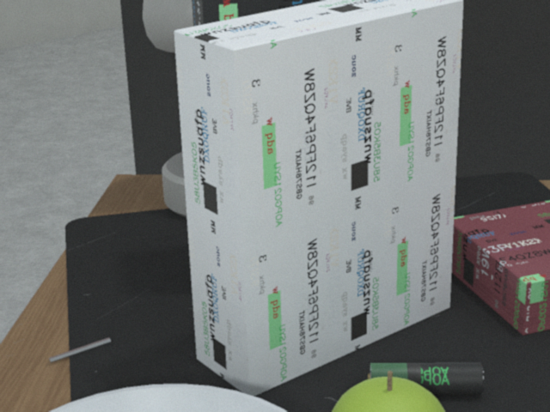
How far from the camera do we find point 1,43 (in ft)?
12.988

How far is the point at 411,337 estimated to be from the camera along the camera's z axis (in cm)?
65.9

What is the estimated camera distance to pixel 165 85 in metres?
1.021

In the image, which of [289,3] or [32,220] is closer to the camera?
[289,3]

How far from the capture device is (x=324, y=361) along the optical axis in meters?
0.631

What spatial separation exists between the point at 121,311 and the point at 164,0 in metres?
0.250

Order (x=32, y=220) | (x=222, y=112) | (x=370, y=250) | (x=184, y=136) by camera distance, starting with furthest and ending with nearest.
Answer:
(x=32, y=220) → (x=370, y=250) → (x=184, y=136) → (x=222, y=112)

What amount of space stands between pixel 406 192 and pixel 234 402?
180 millimetres

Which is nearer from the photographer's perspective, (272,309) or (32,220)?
(272,309)

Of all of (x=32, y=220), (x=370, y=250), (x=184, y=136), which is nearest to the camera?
(x=184, y=136)

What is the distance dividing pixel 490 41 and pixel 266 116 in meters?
0.485

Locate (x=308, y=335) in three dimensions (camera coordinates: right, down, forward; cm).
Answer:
(2.0, 7.8, 61.5)

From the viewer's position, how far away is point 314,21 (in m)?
0.568

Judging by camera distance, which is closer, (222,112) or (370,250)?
(222,112)

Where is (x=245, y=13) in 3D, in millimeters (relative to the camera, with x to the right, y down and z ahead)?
(-19, -123, 648)

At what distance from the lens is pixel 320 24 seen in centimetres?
56.0

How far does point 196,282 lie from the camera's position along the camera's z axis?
2.019 ft

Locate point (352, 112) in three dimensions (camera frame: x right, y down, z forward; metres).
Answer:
(0.044, -0.053, 0.582)

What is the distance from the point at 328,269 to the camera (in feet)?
1.996

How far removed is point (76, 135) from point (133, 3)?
6.759ft

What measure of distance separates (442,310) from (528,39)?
37.8cm

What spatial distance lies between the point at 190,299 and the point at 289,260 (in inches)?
5.89

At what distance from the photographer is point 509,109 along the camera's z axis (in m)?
0.992
